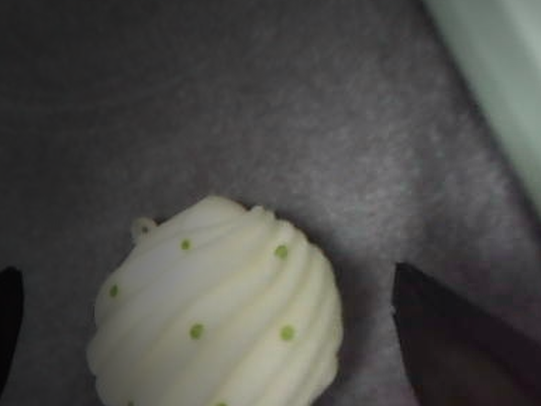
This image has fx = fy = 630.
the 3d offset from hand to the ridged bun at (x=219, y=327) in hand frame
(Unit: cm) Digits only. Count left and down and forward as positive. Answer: [-0.1, 1.0, 0.0]
